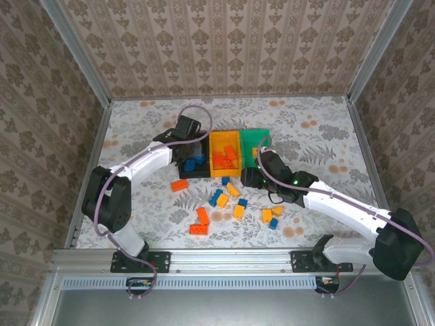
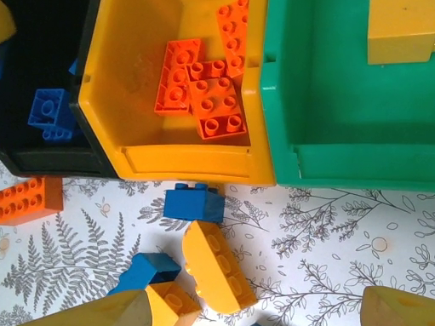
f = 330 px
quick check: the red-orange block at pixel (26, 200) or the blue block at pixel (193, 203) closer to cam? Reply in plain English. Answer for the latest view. It's the blue block.
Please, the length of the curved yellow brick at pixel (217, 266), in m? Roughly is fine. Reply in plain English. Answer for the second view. I'd guess 0.06 m.
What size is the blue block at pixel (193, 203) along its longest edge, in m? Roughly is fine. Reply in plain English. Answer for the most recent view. My estimate is 0.04 m.
